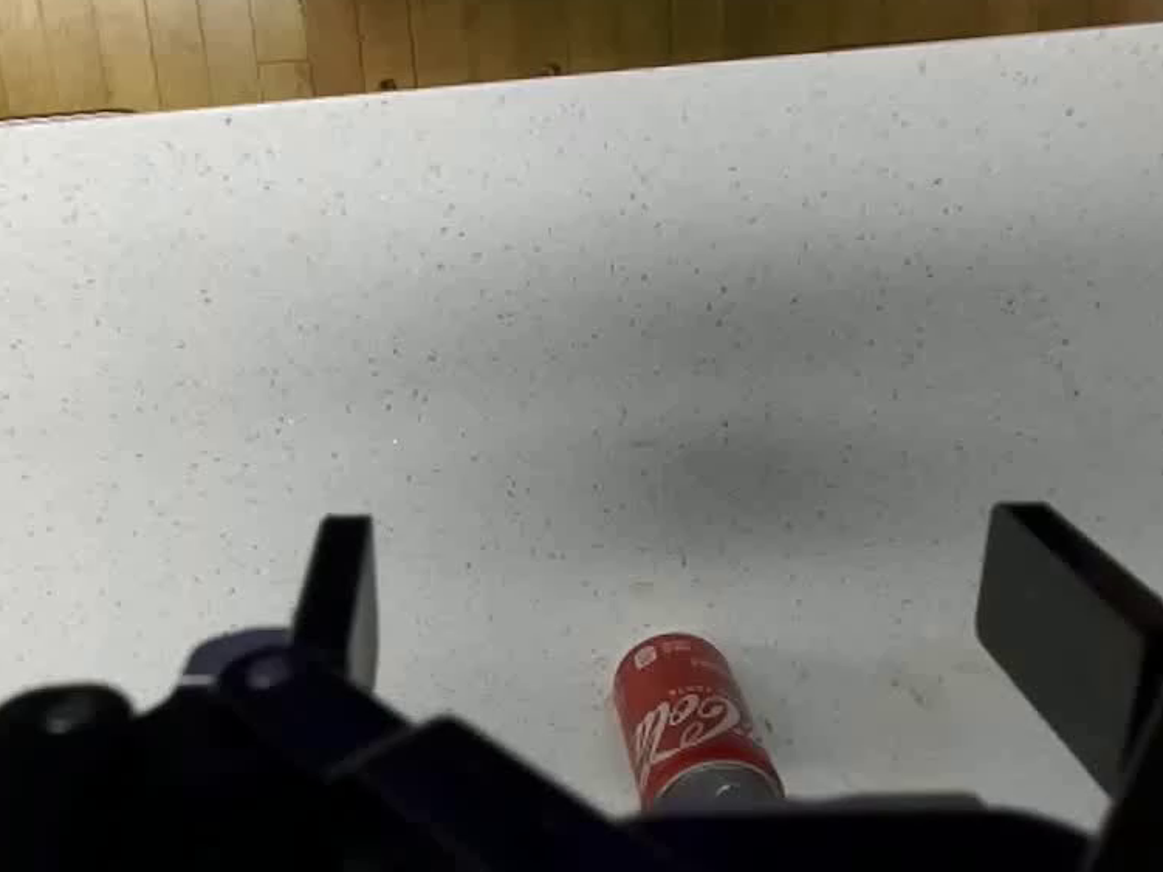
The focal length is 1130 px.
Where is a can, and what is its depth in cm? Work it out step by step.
Pixel: (699, 761)
Opposite edges: (626, 744), (749, 708)
Span in the image = sqrt((749 - 626)^2 + (744 - 708)^2) = 128 px
Real span: about 5.4 cm
Distance from the camera = focal length * real span / span in the image = 1130 * 5.4 / 128 = 47.7 cm
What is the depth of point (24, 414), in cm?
49.9
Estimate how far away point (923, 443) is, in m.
0.506
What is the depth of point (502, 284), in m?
0.483
